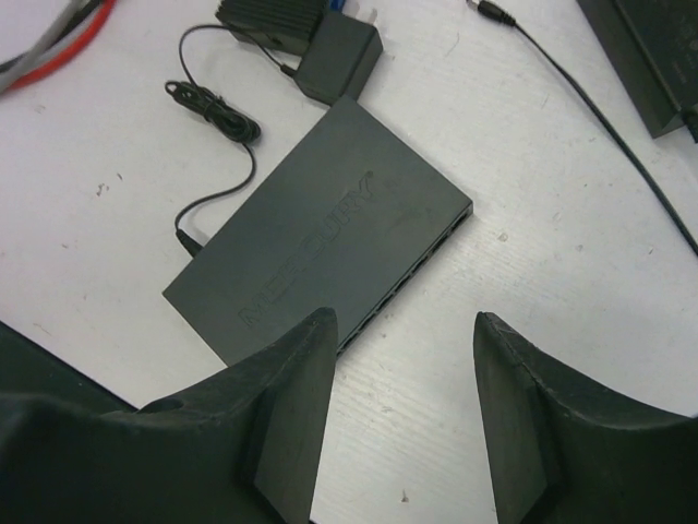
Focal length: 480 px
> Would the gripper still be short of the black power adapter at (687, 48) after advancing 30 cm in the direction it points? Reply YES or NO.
NO
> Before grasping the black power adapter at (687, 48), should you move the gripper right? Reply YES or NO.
YES
